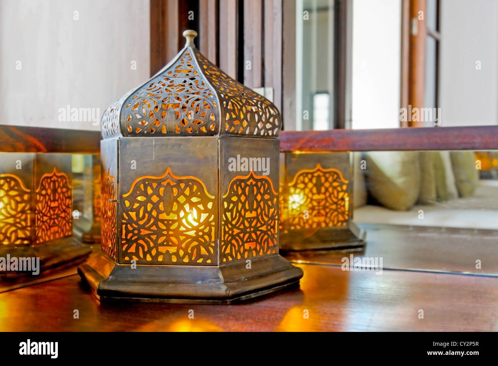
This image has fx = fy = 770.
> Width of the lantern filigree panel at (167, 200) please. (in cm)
My estimate is 14.6 centimetres.
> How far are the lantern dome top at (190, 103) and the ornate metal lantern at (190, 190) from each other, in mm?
125 millimetres or so.
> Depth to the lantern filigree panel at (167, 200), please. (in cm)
About 112.8 centimetres.
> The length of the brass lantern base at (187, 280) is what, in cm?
I'd put the brass lantern base at (187, 280) at 31.4 centimetres.
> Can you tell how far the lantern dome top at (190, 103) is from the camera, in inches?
It's 43.8 inches away.
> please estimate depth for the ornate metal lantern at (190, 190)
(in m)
The camera is 1.124 metres from the ornate metal lantern at (190, 190).
